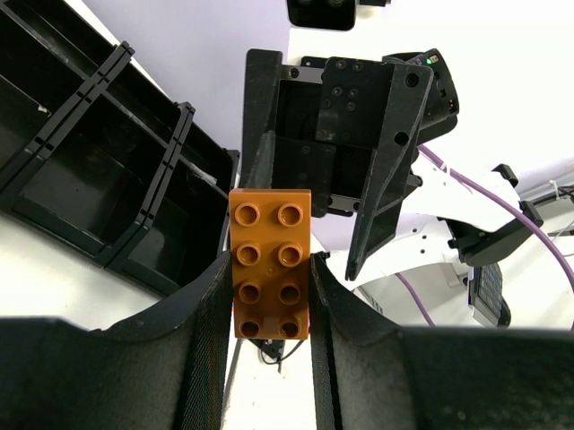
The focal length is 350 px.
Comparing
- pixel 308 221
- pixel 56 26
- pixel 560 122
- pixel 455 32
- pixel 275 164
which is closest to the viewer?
pixel 308 221

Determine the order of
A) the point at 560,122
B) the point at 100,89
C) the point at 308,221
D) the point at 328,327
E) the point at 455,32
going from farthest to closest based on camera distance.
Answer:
the point at 560,122 > the point at 455,32 > the point at 100,89 > the point at 308,221 > the point at 328,327

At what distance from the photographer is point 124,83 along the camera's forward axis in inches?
22.05

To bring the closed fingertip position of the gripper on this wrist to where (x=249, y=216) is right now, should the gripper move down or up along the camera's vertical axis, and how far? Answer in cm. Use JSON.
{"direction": "up", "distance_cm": 1.8}

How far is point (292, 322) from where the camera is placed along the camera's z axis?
137 millimetres

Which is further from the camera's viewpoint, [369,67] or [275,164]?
[275,164]

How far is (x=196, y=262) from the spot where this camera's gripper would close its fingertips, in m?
0.37

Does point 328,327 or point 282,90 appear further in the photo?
point 282,90

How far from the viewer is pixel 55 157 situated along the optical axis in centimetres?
42.0

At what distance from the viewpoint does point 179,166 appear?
49.8cm

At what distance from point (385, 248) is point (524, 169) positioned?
1.443 ft

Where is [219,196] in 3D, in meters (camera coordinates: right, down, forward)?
(-0.101, -0.031, 0.536)

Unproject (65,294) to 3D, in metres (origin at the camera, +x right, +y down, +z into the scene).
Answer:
(-0.234, 0.082, 0.369)

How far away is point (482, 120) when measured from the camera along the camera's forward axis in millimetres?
680

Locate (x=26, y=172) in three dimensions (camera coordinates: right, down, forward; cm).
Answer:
(-24.2, -4.2, 32.3)

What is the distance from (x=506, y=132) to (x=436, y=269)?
16.69 inches

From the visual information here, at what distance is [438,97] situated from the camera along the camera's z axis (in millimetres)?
261

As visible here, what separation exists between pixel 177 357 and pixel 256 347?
54.0cm

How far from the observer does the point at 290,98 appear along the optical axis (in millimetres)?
225

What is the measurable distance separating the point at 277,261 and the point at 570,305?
1353 mm

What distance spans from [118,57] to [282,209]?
0.47 meters

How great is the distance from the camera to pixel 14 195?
32.6cm

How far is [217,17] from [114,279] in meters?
0.48

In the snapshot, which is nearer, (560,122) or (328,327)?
(328,327)

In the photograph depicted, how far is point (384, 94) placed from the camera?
19.9 cm

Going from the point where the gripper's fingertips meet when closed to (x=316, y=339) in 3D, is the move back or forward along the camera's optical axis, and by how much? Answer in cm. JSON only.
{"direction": "back", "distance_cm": 4.9}

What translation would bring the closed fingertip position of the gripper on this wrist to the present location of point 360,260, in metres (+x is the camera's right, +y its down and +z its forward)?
(0.040, 0.002, 0.012)
